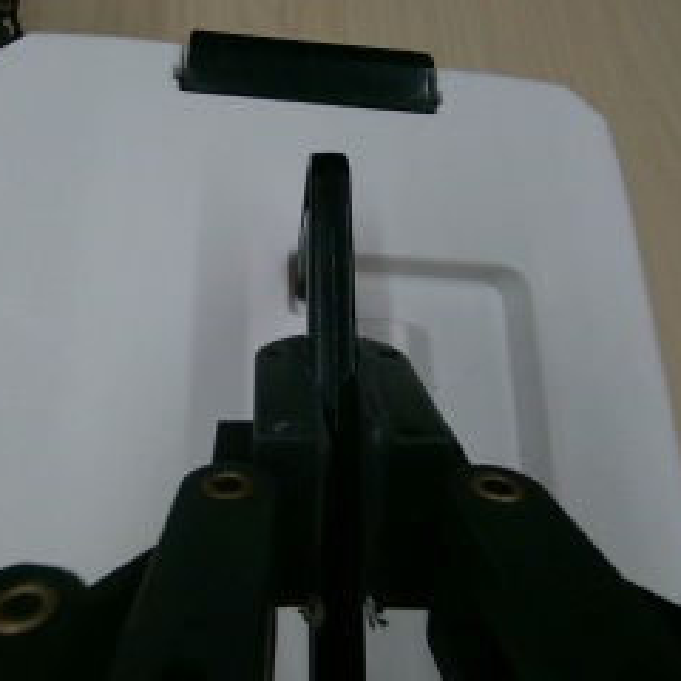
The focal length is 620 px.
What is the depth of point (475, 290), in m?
0.15
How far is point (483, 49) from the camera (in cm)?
37.4
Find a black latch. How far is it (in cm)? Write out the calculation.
Position in the image: (307, 69)
Endpoints: (184, 60), (435, 84)
Span in pixels = sqrt((435 - 184)^2 + (84 - 60)^2) = 252 px
Real span: about 6.5 cm
Distance from the camera = focal length * real span / span in pixels = 620 * 6.5 / 252 = 16.0 cm
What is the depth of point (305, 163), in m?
0.14
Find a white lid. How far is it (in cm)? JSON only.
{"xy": [72, 356], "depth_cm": 11.2}
